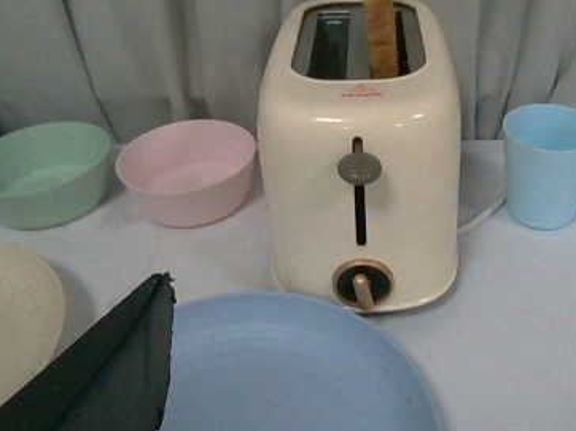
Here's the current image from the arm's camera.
[request] Need to know: does aligning with the light blue plate at (293, 414) require a leftward move of the jaws? Return a boolean.
[reply] True
[request] If the end effector travels 400 mm straight along where it's pointed, does it stop short of the light blue plate at (293, 414)? Return a boolean.
[reply] False
